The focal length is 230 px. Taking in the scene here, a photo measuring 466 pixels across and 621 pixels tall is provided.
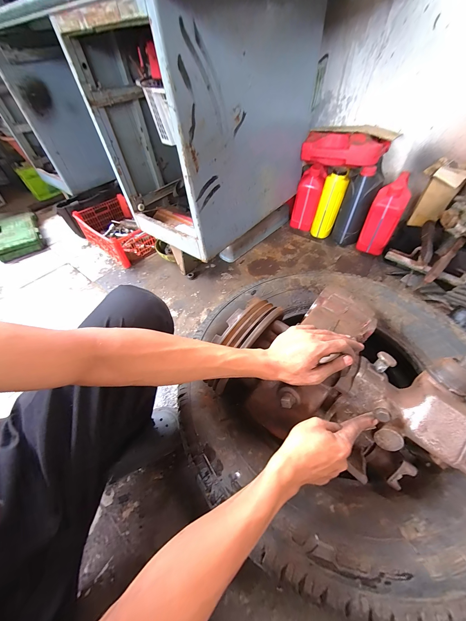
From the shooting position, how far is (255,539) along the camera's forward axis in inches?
10.56

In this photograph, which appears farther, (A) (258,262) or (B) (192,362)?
(A) (258,262)

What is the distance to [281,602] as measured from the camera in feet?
1.367

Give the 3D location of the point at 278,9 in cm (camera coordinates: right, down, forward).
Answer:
(11.3, -73.8, 56.6)

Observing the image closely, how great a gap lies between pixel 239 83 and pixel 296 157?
0.420 metres

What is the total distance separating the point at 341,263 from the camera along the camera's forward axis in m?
1.004

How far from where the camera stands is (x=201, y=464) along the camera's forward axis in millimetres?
417

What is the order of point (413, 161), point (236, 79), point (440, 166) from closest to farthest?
point (236, 79) < point (440, 166) < point (413, 161)

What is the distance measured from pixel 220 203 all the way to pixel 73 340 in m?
0.600

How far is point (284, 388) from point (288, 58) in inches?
35.65

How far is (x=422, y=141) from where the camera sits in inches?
33.18

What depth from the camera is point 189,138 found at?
0.541 metres

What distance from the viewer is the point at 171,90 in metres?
0.464

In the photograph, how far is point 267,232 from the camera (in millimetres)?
1144

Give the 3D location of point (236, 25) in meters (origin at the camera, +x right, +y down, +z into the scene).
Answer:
(0.008, -0.637, 0.515)

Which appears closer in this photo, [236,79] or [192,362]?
[192,362]

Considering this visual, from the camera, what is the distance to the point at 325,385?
1.235 ft

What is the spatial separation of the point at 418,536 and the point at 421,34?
1.274 metres

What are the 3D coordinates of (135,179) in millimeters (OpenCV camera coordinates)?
(-404, -546, 962)

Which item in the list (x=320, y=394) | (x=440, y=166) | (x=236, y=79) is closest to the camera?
(x=320, y=394)

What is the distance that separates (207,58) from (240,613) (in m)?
1.086

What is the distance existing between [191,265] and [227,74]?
615 millimetres

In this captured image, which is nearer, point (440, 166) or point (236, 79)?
point (236, 79)
